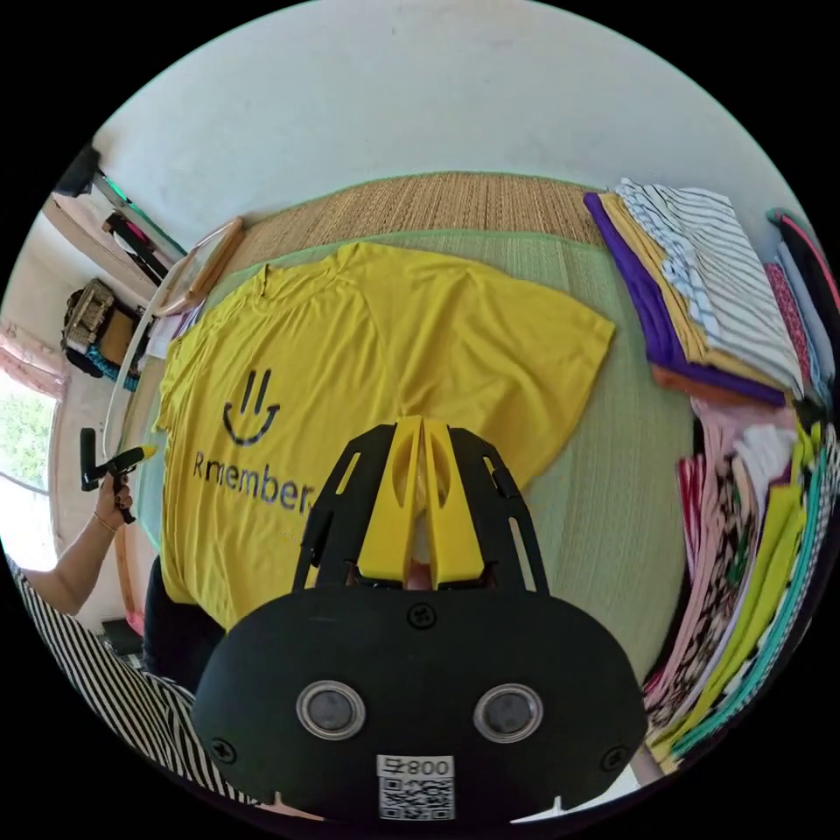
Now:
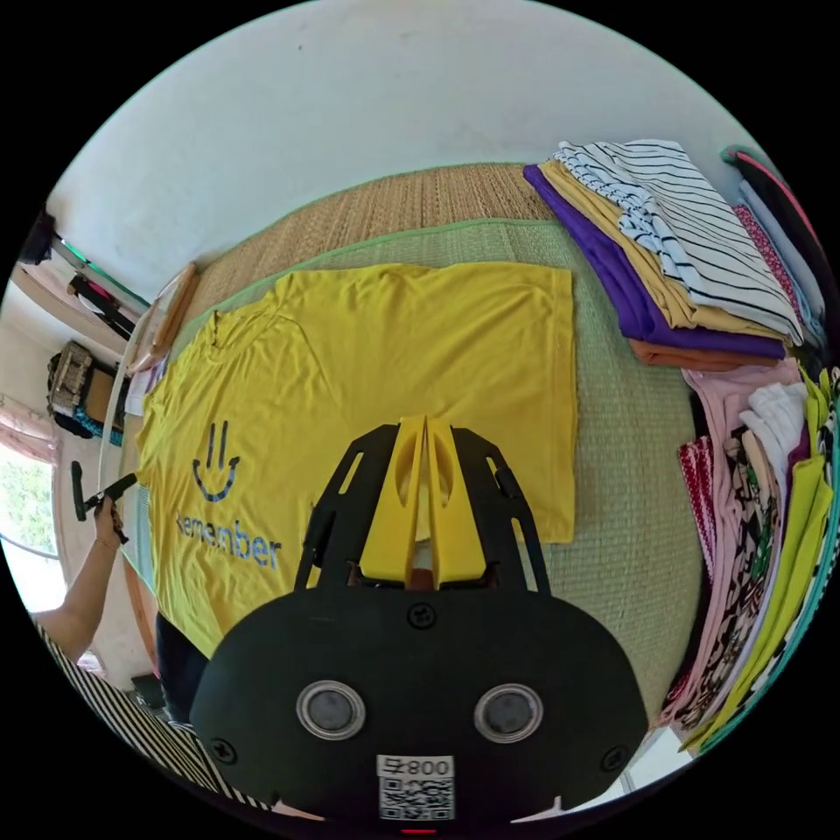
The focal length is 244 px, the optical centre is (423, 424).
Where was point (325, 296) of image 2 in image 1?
[389, 270]
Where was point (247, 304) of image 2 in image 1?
[303, 264]
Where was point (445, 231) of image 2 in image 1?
[507, 237]
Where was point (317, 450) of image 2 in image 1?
[365, 408]
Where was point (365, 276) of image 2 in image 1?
[429, 261]
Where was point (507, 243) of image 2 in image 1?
[562, 260]
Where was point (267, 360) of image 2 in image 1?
[322, 318]
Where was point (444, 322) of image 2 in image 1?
[498, 318]
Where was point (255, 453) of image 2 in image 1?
[298, 403]
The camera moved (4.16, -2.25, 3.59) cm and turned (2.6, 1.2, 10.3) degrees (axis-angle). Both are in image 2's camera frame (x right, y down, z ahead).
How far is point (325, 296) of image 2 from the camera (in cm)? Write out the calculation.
In image 1: (389, 270)
Lens distortion: too large to triangulate
Depth by eye: about 32.4 cm
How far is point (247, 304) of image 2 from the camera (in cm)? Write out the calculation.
In image 1: (303, 264)
Lens distortion: too large to triangulate
Depth by eye: about 38.7 cm
